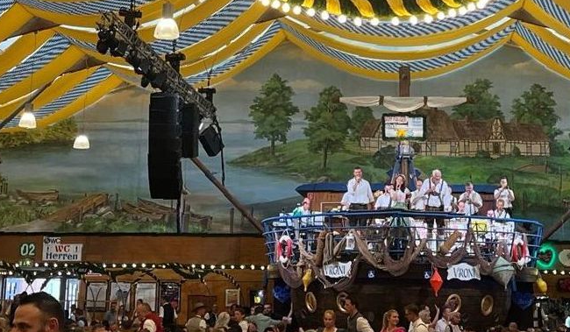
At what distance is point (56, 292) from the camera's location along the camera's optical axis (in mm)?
25166

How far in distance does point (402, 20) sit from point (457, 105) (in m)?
13.9

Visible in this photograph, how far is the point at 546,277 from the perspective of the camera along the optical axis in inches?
874

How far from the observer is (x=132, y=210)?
24935mm

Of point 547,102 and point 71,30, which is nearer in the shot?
point 71,30

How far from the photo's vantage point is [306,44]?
24.5 metres

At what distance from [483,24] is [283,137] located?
6970mm

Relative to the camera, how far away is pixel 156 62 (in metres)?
14.0

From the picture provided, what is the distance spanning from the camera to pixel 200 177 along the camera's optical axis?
25.2 metres

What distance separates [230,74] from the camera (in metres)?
25.2

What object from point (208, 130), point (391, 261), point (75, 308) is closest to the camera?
point (391, 261)

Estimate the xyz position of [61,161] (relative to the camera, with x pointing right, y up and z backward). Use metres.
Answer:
(-5.85, 0.12, -25.44)

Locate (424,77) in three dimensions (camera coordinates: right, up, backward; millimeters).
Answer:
(3810, 2422, -24843)

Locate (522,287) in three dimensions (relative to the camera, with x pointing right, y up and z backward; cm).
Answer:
(466, -241, -1770)

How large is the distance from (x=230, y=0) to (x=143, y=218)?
773cm

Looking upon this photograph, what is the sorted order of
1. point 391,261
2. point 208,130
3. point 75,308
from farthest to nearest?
point 75,308
point 208,130
point 391,261

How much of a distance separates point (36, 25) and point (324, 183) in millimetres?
6643

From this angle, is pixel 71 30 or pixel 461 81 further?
pixel 461 81

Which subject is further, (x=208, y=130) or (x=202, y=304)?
(x=202, y=304)

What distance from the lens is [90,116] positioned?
25.7 meters

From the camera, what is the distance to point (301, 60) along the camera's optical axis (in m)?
25.7

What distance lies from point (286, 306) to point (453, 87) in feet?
32.1

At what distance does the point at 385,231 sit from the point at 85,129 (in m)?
13.4
